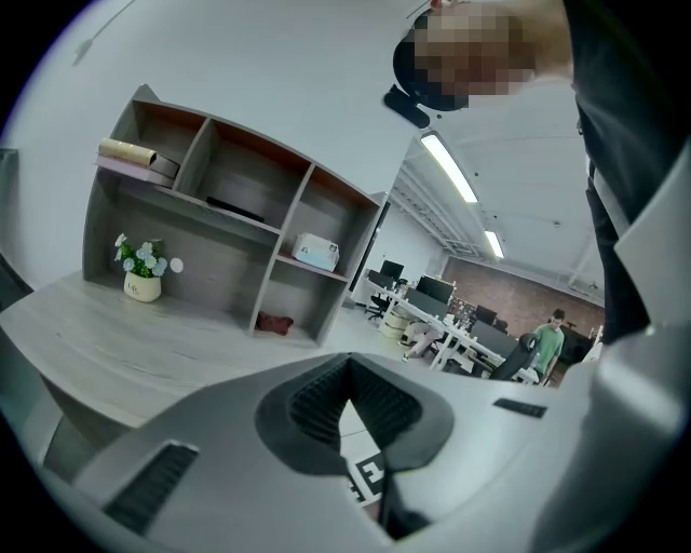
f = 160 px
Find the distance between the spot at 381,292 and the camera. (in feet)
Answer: 10.3
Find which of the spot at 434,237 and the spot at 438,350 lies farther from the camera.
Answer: spot at 434,237
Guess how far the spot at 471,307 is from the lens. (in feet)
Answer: 6.6
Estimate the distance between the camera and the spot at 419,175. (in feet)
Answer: 8.0
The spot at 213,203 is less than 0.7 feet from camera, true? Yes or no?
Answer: no
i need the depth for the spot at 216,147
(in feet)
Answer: 1.1
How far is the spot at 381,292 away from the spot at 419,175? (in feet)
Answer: 7.4
